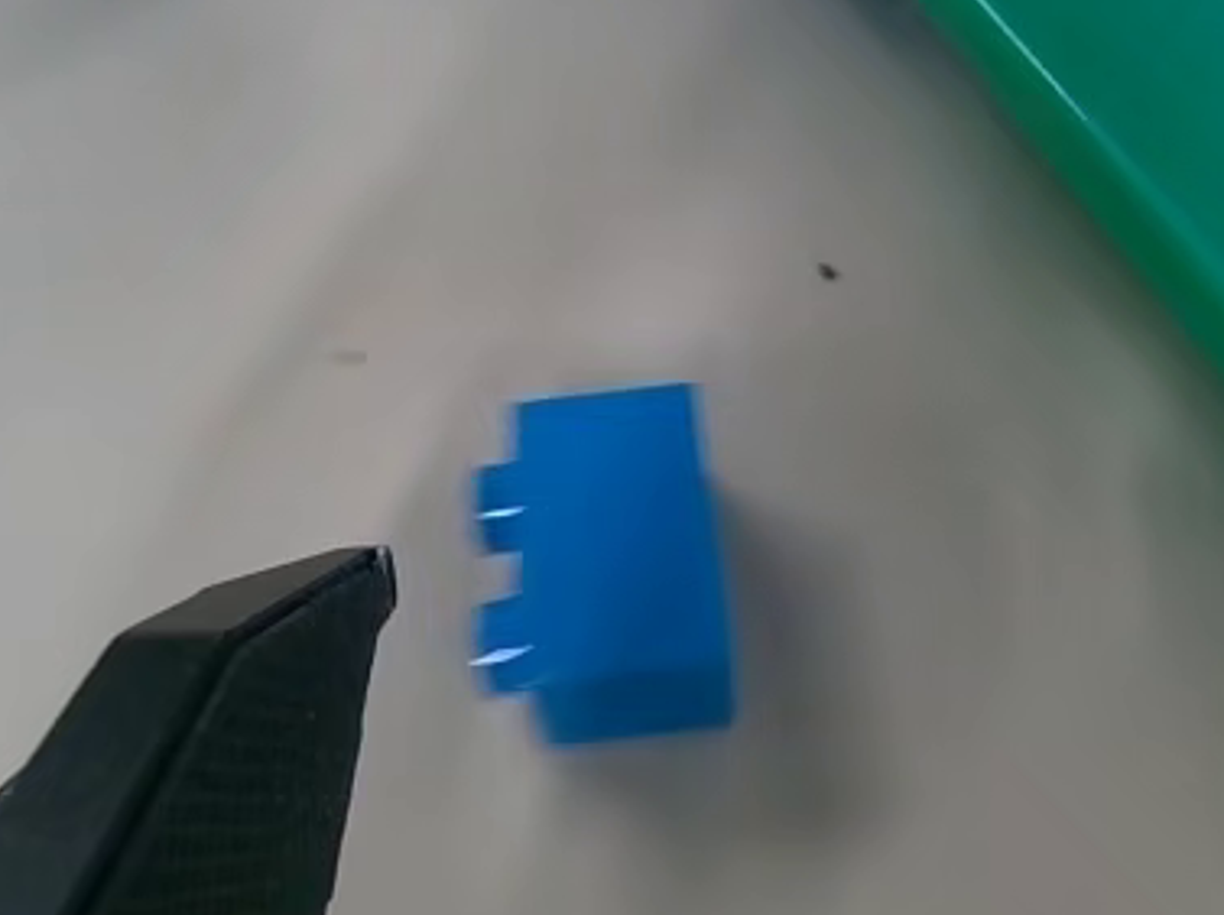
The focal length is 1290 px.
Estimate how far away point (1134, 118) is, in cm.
12.4
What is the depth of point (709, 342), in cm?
16.7
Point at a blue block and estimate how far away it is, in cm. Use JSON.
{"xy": [612, 627], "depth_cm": 12.5}
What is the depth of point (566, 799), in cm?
13.2
